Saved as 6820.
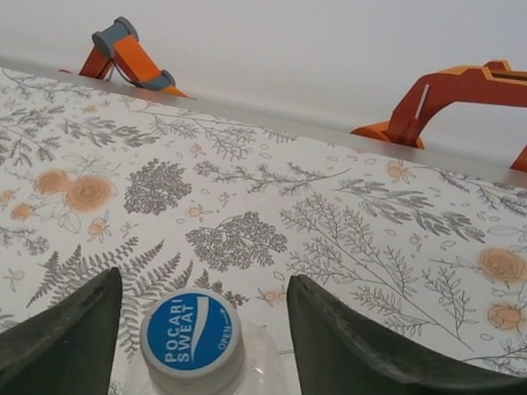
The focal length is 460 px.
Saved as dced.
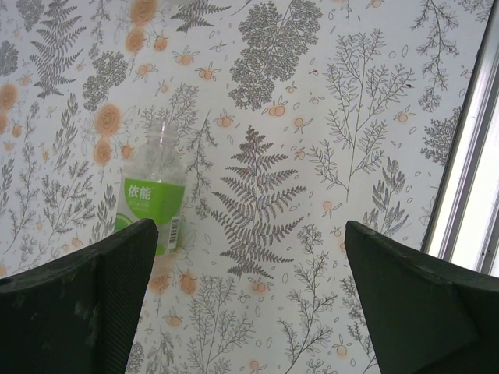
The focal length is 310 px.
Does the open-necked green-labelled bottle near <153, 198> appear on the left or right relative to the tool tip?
Left, I think.

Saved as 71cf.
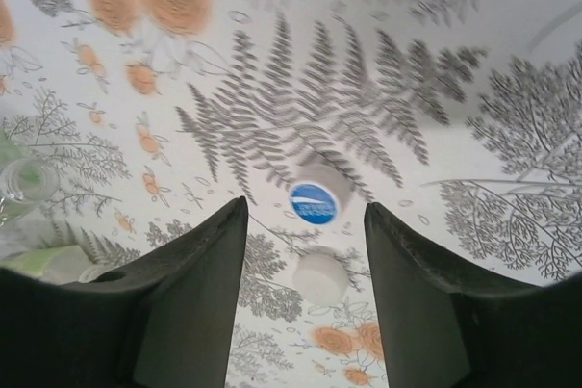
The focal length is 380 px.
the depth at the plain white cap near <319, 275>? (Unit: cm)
The plain white cap near <319, 275> sits about 21.6 cm away.

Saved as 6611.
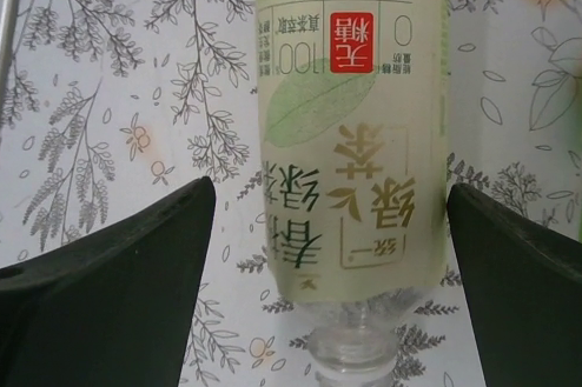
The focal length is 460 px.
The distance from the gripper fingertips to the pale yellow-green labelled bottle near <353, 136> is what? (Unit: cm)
The fingertips are 2.9 cm from the pale yellow-green labelled bottle near <353, 136>.

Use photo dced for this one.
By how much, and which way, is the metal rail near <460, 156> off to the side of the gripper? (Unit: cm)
Looks like 18.5 cm right.

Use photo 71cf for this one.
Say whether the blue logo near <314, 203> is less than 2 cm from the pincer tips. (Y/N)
N

